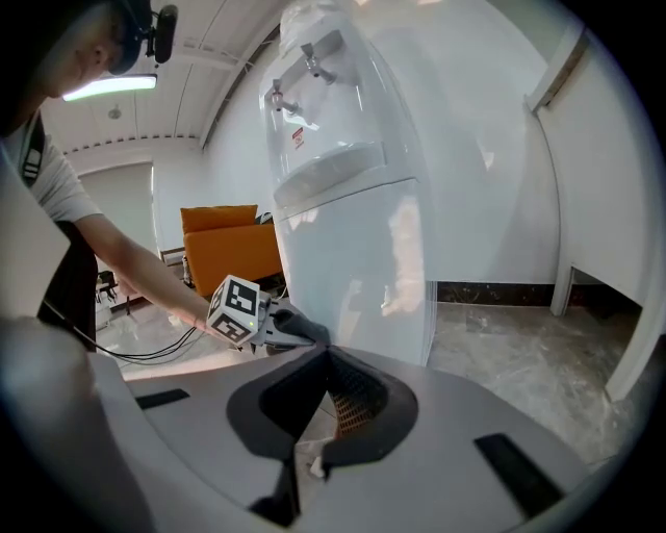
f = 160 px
Of pixel (211, 265) and pixel (241, 214), nearest the camera position is pixel (211, 265).
The photo places pixel (196, 182) at a depth of 2160 mm.
Pixel (239, 329) lies at roughly 204 mm from the camera.
The segment joining pixel (440, 232) and pixel (241, 214) has a length of 1187 mm.
